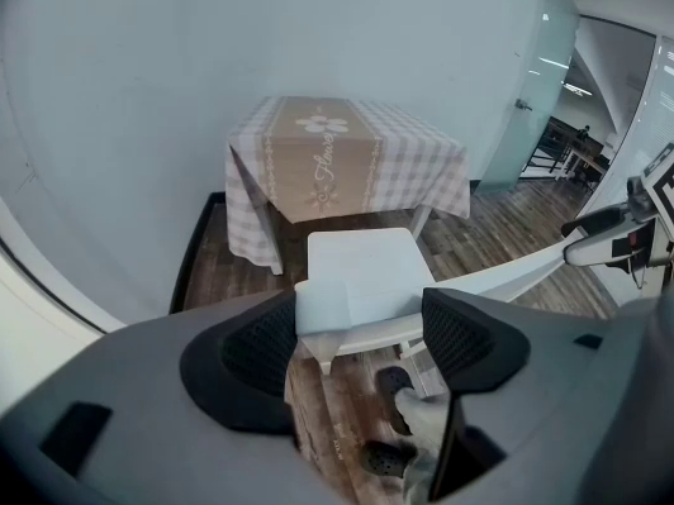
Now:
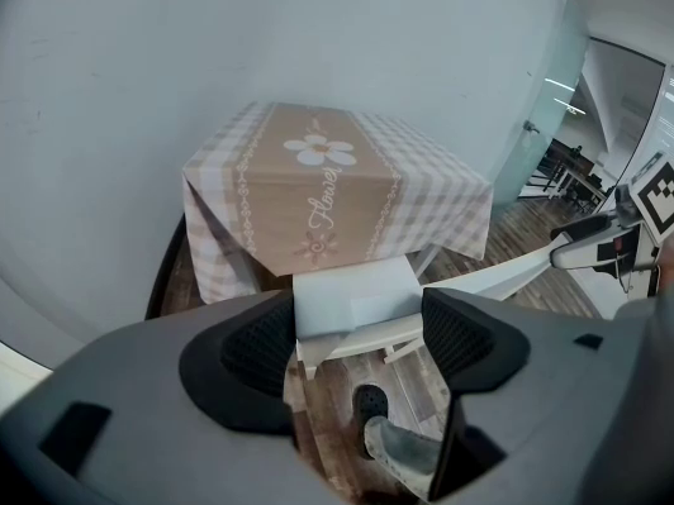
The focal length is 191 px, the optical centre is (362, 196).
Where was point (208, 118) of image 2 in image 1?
[230, 112]
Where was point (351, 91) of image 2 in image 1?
[348, 83]
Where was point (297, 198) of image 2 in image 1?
[306, 155]
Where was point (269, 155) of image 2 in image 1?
[285, 127]
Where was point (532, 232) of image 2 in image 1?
[536, 210]
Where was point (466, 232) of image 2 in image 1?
[450, 191]
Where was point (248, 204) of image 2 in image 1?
[272, 160]
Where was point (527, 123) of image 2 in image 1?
[519, 101]
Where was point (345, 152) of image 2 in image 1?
[340, 125]
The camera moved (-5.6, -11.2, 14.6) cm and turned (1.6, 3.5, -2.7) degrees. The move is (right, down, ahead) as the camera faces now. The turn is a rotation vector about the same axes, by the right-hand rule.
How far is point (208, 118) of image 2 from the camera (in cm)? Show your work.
Match in image 1: (230, 112)
Lens distortion: too large to triangulate
Estimated depth ~ 65.5 cm
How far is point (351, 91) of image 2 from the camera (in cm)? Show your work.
Match in image 1: (348, 83)
Lens distortion: too large to triangulate
Estimated depth ~ 80.1 cm
